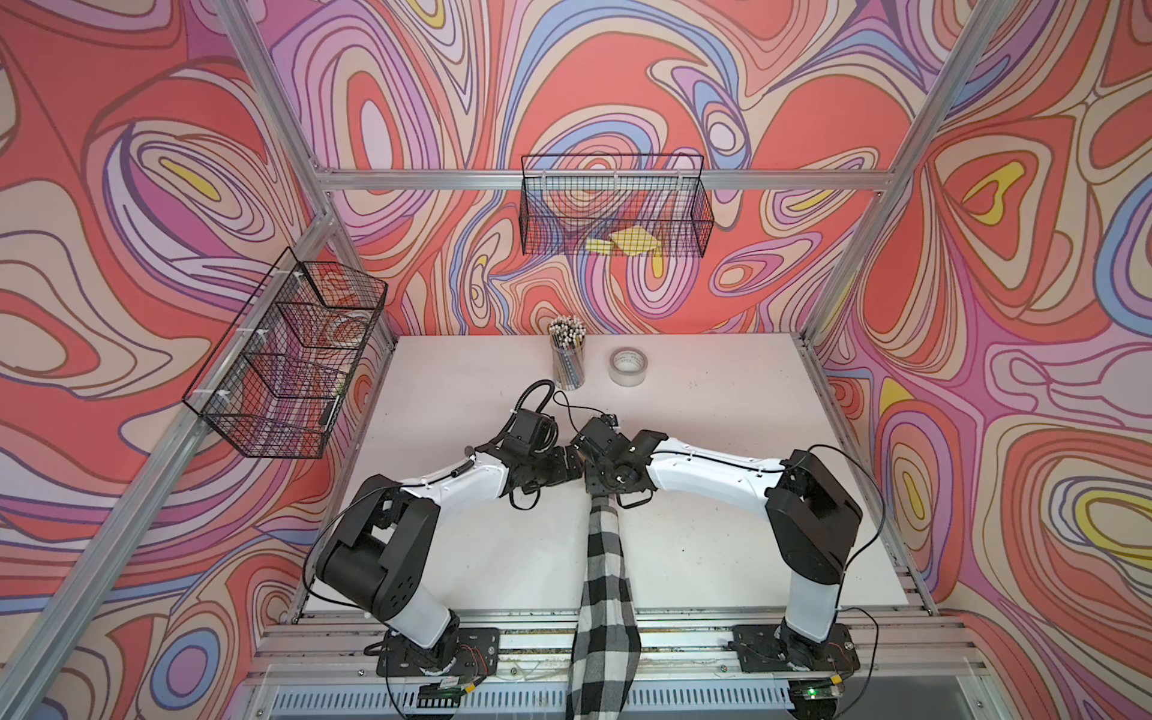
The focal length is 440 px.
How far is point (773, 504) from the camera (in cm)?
47.9
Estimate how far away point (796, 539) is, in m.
0.475
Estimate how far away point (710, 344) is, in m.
1.240
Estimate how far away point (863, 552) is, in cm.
51.9
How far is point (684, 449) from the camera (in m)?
0.607
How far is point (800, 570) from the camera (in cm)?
51.0
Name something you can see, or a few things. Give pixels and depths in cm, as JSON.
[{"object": "metal pencil cup", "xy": [567, 332], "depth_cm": 98.5}]
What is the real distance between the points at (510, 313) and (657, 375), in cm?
43.6
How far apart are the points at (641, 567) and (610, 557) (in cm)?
8.6
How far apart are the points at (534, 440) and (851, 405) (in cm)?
83.1
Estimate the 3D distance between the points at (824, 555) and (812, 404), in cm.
71.9
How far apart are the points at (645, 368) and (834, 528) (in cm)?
65.9
